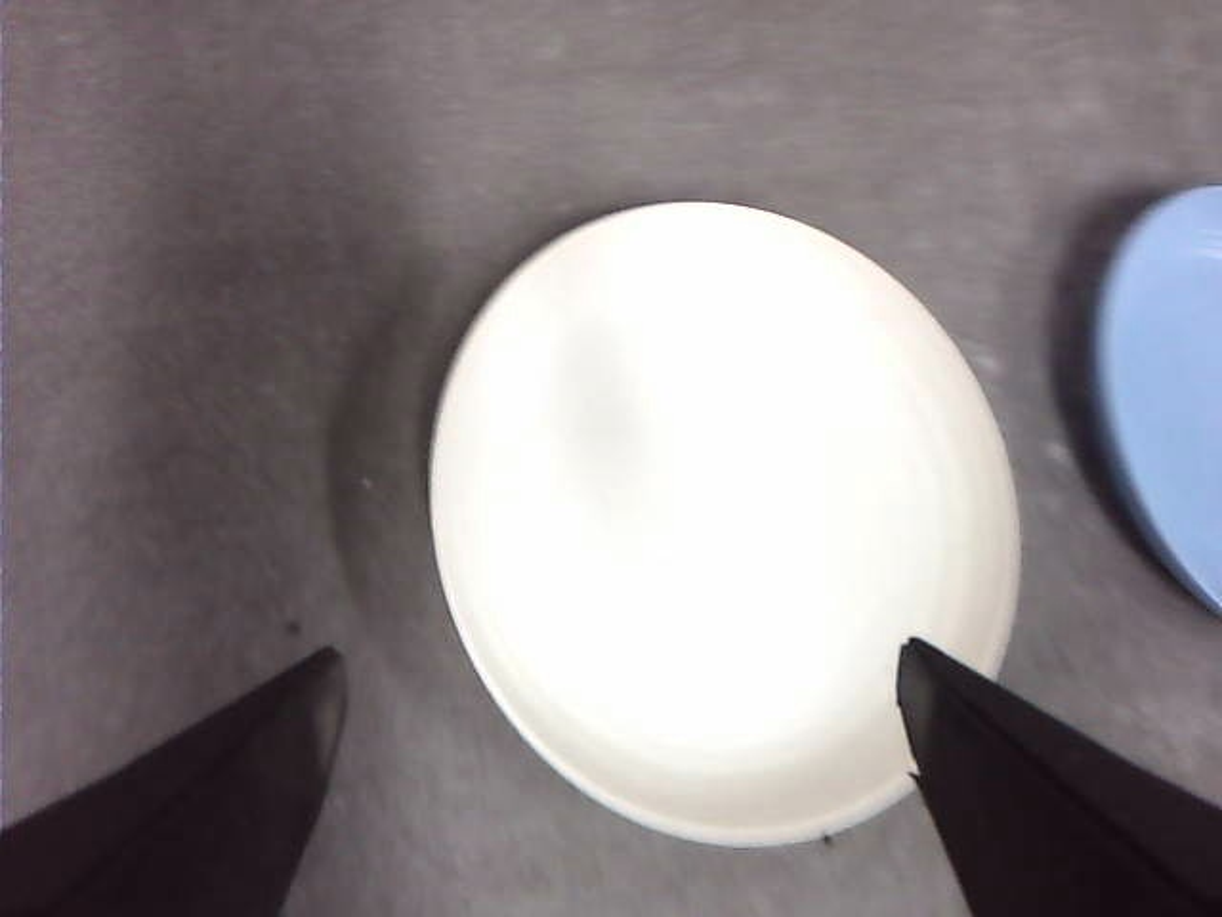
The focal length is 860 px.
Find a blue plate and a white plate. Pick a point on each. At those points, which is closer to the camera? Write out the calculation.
Blue plate: at (1159, 316), depth ≈ 37.4 cm
White plate: at (722, 472), depth ≈ 30.5 cm
Depths: 30.5 < 37.4
Answer: white plate
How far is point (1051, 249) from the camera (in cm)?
37.3
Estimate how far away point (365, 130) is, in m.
0.296
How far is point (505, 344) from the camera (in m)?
0.274
